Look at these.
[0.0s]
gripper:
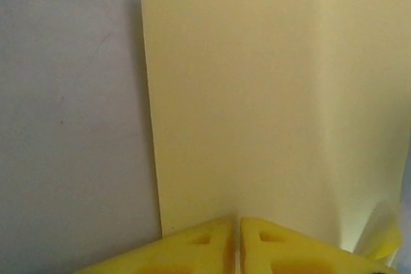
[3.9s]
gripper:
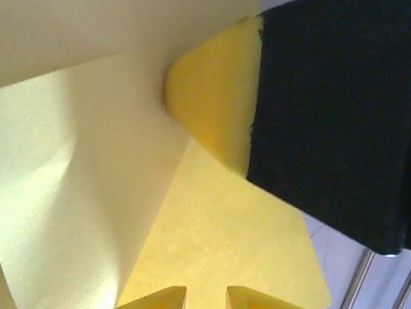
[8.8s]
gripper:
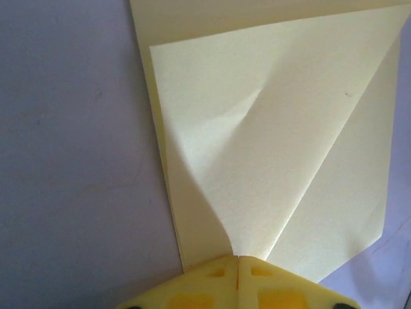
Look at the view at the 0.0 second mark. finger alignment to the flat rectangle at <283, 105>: 13 millimeters right / 28 millimeters up
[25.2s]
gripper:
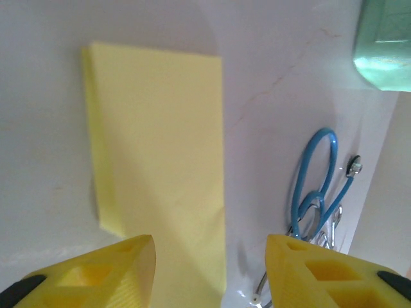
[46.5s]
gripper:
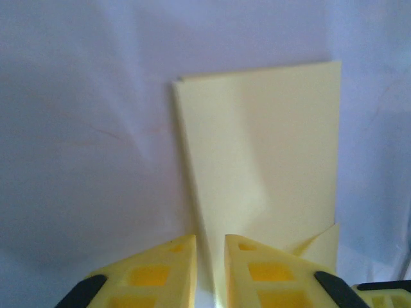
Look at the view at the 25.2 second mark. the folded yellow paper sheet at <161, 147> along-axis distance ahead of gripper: 80 millimeters
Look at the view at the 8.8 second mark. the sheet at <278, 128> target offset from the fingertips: 12 millimeters right / 41 millimeters up / 15 millimeters forward
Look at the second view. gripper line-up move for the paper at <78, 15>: 31 millimeters left / 61 millimeters up
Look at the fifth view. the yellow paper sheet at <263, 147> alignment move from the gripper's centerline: 24 millimeters right / 26 millimeters up
